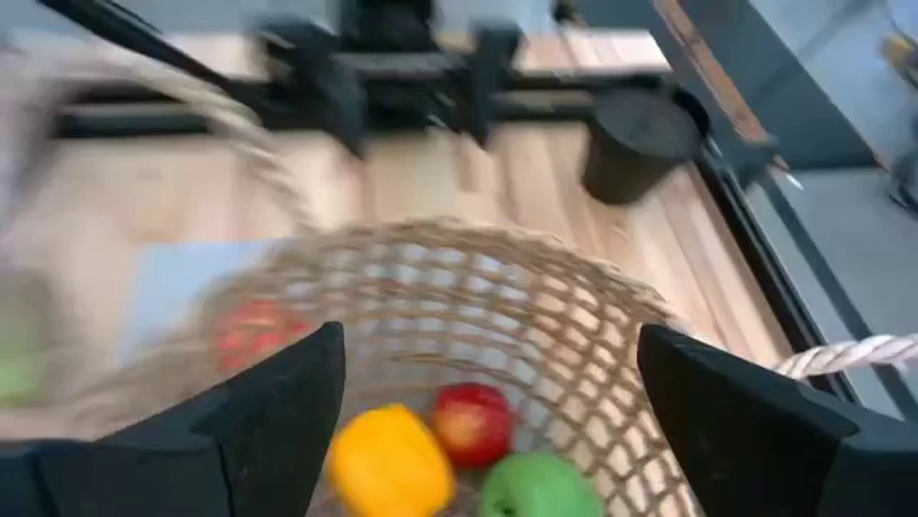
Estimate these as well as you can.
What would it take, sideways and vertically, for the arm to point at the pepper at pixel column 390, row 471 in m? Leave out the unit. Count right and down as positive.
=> -0.050, 0.162
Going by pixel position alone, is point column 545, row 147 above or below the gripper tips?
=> above
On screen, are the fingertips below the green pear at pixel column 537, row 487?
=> no
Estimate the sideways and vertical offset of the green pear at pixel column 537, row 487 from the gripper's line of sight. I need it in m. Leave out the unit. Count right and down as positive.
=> 0.039, 0.168
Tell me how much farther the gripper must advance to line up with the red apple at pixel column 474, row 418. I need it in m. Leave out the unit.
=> 0.159
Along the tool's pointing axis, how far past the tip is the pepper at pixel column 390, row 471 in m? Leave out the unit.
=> 0.124
